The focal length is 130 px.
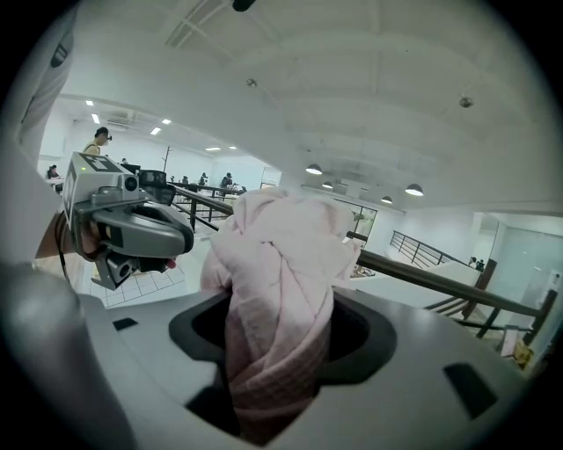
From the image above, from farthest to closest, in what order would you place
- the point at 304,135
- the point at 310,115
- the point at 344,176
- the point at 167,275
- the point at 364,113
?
the point at 344,176
the point at 304,135
the point at 310,115
the point at 364,113
the point at 167,275

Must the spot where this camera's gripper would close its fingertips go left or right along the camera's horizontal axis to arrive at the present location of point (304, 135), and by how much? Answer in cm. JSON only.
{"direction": "right", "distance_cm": 80.8}

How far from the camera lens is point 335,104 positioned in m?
2.363

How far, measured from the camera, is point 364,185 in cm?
543.9

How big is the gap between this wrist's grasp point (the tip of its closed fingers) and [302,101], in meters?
3.951

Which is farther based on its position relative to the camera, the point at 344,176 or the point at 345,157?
the point at 344,176

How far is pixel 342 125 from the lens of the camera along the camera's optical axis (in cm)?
305.2

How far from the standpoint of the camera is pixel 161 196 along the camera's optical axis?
3.521ft

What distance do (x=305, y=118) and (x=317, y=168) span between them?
61.14 inches

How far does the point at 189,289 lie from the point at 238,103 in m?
3.706

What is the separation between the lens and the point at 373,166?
444.8 centimetres

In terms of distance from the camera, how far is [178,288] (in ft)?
1.331

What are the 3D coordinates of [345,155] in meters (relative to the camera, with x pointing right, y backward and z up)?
(2.382, -4.432, 2.520)

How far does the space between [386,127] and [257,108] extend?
3.364 m

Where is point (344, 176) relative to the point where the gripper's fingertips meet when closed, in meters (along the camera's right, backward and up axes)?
(3.005, -5.766, 2.247)

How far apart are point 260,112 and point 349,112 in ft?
7.571

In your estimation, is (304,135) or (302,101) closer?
(302,101)

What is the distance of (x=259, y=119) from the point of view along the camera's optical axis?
3090 mm

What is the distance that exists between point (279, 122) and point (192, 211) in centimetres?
402.5

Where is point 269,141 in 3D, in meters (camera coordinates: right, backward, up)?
(-0.407, -3.824, 2.567)

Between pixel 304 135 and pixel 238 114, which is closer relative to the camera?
pixel 238 114

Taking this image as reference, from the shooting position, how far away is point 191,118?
1.872m

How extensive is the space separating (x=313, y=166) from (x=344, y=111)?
1738mm

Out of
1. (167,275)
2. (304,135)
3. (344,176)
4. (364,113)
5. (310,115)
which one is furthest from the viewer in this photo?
(344,176)

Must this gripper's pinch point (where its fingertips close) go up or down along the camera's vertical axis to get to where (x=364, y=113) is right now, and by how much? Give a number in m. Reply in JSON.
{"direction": "up", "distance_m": 2.591}

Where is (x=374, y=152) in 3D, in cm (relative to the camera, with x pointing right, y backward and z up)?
(307.5, -360.7, 231.4)

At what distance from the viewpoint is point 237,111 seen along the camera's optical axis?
250.9 cm
